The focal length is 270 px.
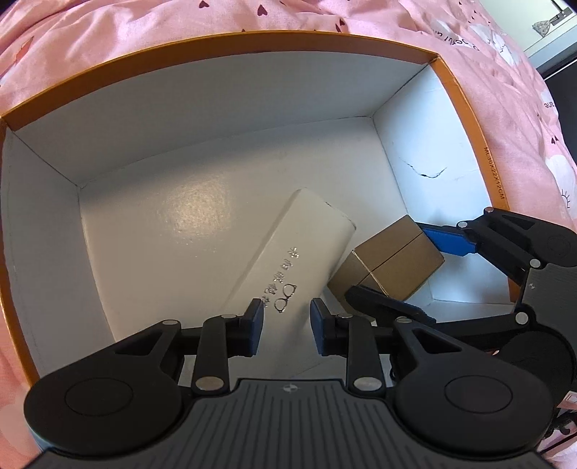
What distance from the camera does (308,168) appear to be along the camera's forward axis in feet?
0.780

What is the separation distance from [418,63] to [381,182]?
127mm

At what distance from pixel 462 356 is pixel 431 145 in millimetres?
200

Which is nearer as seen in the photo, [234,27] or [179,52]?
[179,52]

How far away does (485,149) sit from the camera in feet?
0.518

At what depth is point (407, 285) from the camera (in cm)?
16.6

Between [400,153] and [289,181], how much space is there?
0.118 meters

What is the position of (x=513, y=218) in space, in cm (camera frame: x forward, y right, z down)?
(13.2, 14.9, -1.5)

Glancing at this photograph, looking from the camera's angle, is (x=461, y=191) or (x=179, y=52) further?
(x=461, y=191)

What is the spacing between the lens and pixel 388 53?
16.3 centimetres

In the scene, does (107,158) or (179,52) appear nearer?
(179,52)

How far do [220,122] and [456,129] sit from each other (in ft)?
0.625

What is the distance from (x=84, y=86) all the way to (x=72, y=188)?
0.345ft

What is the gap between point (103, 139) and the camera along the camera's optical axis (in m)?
0.141

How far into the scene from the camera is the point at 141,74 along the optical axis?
0.357 ft

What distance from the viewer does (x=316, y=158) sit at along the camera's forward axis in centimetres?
24.1

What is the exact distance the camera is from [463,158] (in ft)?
0.585

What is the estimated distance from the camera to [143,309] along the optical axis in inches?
7.04

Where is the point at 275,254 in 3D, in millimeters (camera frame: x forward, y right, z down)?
(199, -10, 10)

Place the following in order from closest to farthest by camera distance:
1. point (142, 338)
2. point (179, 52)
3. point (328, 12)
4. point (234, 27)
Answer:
point (142, 338), point (179, 52), point (234, 27), point (328, 12)

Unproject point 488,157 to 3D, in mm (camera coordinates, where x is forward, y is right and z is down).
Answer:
(158, 153, -64)

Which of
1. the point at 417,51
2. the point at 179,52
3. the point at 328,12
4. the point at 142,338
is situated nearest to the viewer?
the point at 142,338

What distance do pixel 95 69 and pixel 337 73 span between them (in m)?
0.169
